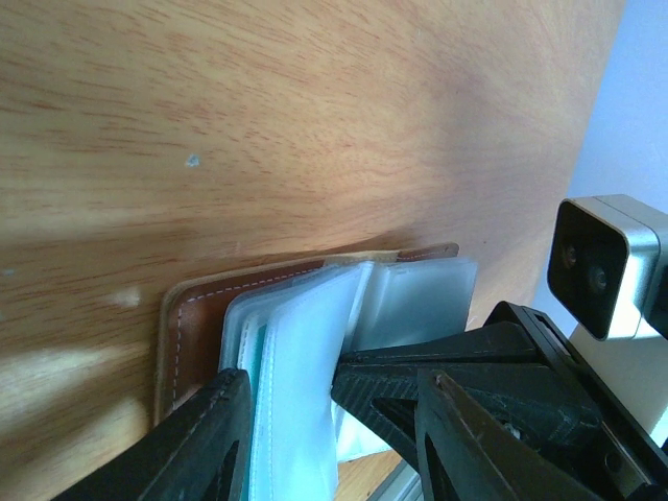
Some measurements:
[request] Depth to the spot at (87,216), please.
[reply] ~7.2 cm
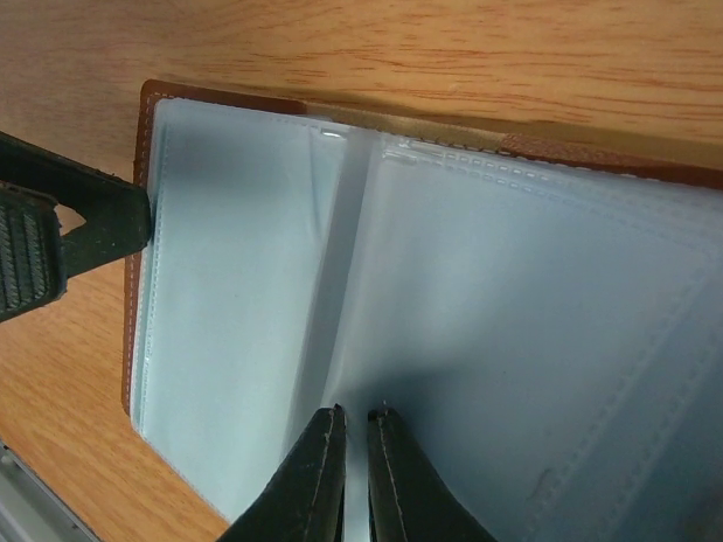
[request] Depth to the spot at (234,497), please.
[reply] ~11.5 cm
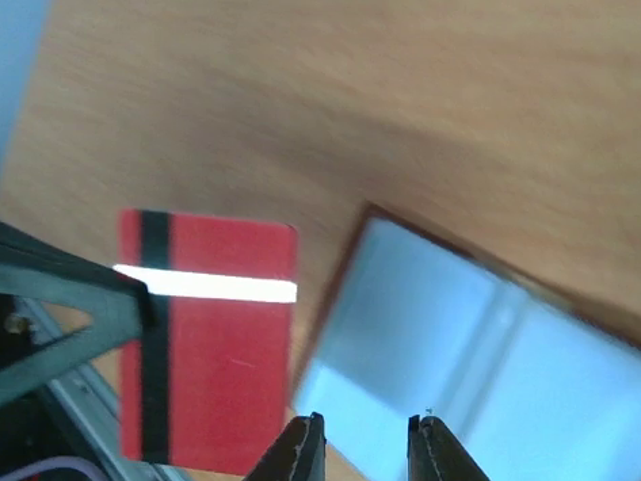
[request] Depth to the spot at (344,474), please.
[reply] ~22.6 cm
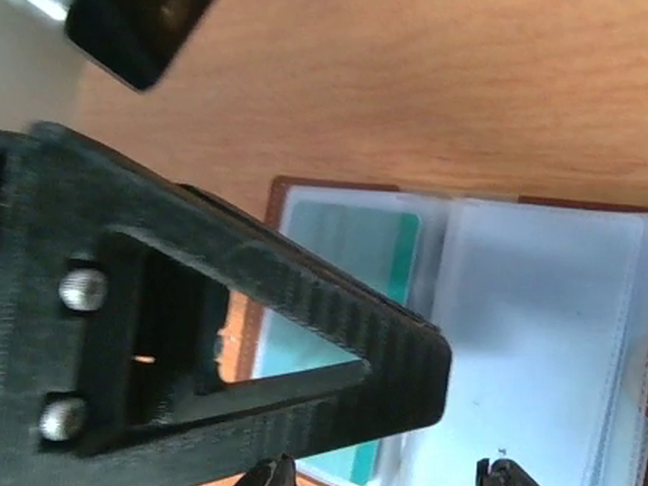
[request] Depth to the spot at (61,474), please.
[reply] ~9.7 cm
